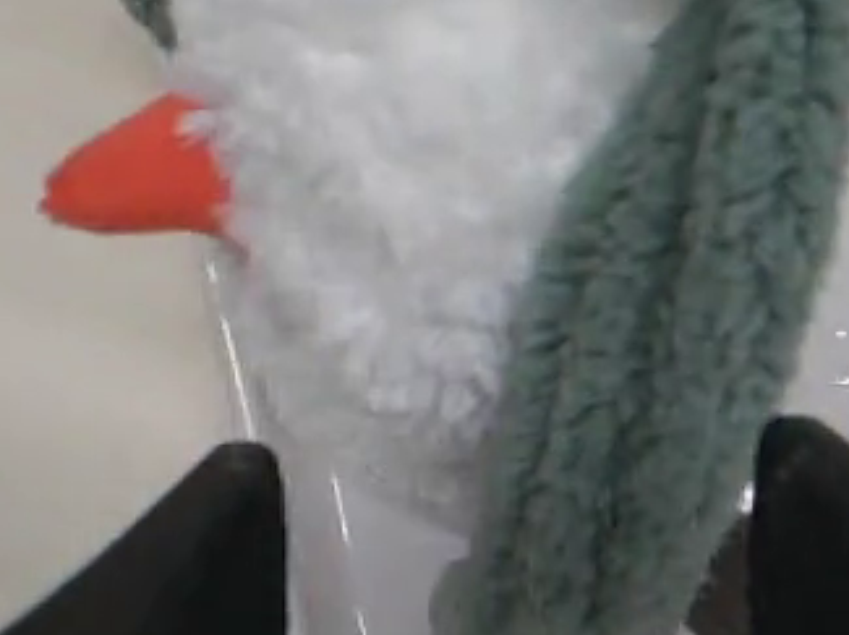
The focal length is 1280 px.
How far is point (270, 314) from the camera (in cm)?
18.5
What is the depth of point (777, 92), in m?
0.131
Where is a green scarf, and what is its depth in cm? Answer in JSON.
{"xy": [664, 304], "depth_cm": 14.3}
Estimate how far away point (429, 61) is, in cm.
15.4
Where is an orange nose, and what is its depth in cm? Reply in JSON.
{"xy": [142, 179], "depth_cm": 17.8}
